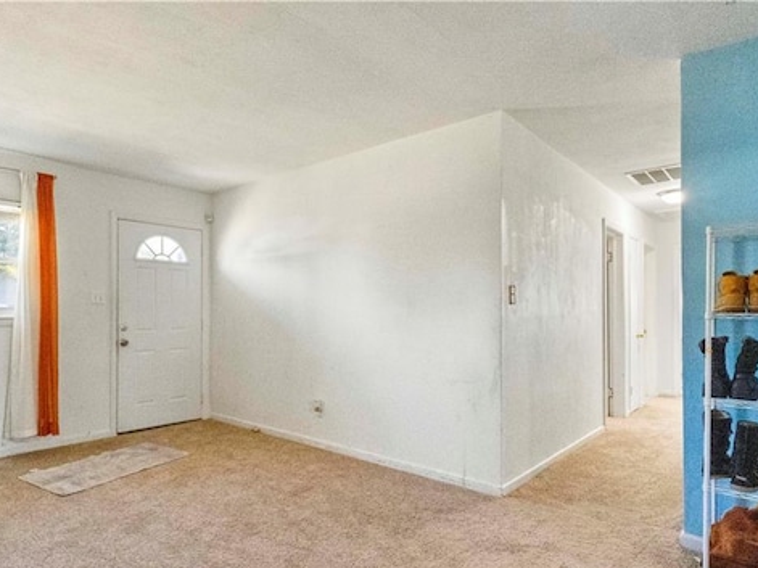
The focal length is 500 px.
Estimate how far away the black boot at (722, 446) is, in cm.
222.5
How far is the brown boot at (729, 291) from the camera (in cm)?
215.8
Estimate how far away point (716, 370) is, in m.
2.191
